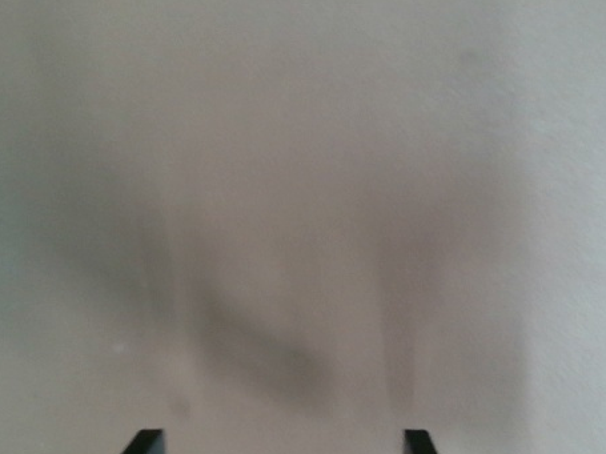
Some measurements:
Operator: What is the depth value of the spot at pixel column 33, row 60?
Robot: ~17.1 cm.
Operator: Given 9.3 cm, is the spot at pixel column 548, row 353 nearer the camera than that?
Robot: No.
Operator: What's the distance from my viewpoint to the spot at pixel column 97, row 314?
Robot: ~17.9 cm.
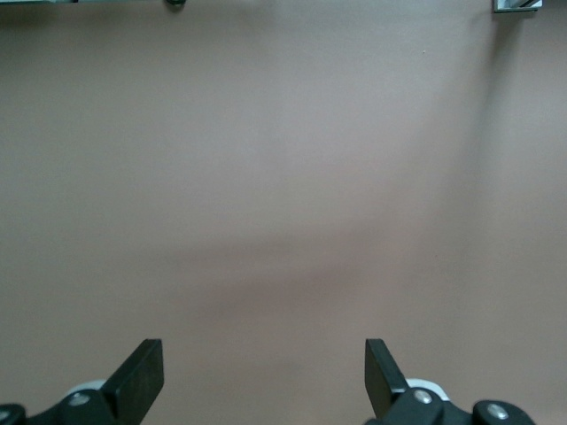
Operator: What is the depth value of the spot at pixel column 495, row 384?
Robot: ~66.5 cm.
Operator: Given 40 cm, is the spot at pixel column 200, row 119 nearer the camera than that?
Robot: No.
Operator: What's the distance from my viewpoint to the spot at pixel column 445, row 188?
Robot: ~60.8 cm.
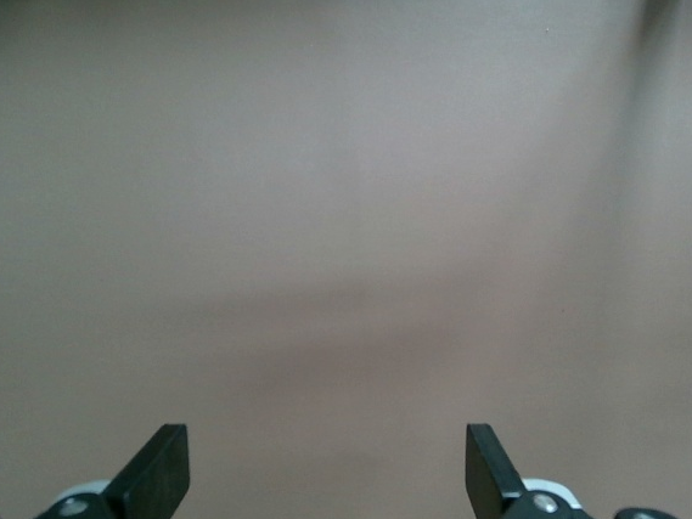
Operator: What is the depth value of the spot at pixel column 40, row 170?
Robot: ~55.3 cm.
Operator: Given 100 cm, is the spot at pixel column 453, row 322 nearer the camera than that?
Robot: Yes.
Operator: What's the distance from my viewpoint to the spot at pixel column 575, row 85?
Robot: ~57.9 cm.
